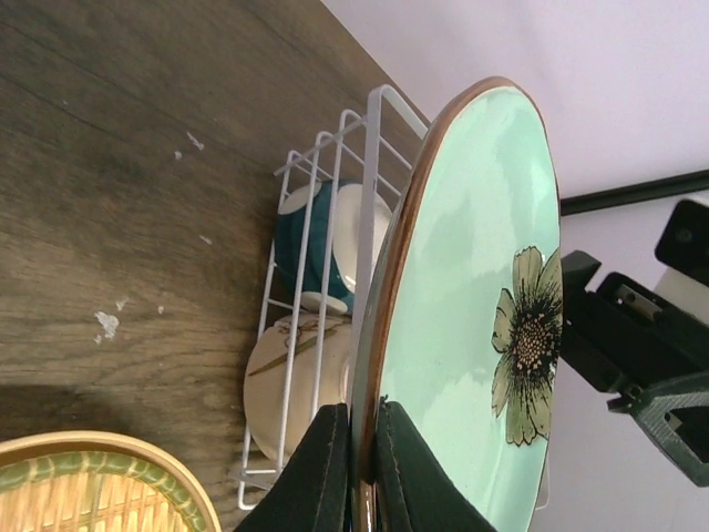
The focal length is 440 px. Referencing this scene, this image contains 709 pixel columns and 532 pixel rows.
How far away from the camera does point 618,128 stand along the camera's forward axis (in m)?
0.660

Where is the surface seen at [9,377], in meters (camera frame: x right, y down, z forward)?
(-0.165, 0.051, 0.203)

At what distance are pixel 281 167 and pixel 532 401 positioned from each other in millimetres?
257

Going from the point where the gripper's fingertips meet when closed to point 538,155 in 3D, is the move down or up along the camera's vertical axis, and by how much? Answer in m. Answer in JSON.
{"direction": "up", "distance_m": 0.082}

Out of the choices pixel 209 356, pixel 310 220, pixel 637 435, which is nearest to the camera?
pixel 209 356

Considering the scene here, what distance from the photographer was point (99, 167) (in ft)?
0.820

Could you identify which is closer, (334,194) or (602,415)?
(334,194)

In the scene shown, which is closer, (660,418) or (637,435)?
(660,418)

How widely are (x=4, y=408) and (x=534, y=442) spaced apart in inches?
10.24

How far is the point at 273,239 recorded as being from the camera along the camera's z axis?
0.357m

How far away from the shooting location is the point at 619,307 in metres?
0.277

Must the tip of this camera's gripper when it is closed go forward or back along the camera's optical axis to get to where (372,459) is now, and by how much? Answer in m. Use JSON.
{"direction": "back", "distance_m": 0.017}

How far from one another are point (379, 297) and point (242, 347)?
25.6cm

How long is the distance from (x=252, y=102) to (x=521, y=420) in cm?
31.0

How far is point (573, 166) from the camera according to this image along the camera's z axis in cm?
77.3

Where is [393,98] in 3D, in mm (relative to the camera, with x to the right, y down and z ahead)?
(26, -126, 318)

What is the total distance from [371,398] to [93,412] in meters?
0.216

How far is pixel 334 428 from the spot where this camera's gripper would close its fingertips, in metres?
0.019

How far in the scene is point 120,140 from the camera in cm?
26.2

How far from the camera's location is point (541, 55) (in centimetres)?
52.8

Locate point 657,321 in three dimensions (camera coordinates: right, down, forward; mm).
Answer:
(176, 31, 254)

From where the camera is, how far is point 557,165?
0.776 meters

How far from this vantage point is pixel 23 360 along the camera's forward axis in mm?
208

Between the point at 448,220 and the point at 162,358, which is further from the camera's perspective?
the point at 162,358

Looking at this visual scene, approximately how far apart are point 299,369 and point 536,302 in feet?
0.501

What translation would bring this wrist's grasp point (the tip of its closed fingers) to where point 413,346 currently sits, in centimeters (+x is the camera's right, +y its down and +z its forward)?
(1.7, -1.1, 4.1)

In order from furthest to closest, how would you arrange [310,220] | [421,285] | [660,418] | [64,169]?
1. [310,220]
2. [64,169]
3. [660,418]
4. [421,285]
